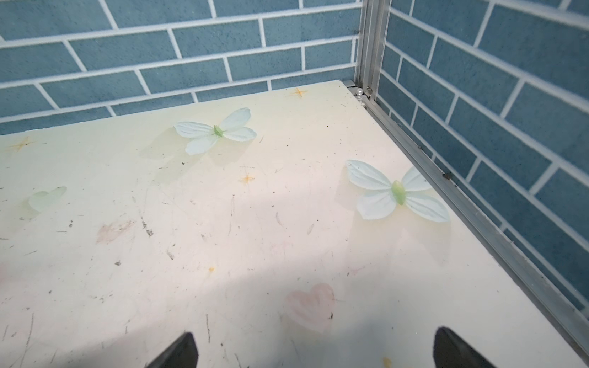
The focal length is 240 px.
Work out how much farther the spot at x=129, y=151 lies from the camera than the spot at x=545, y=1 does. Approximately 5.4in
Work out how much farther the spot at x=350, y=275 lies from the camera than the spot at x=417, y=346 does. Approximately 1.5in
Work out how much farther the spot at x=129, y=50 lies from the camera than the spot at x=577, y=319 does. Approximately 7.1in
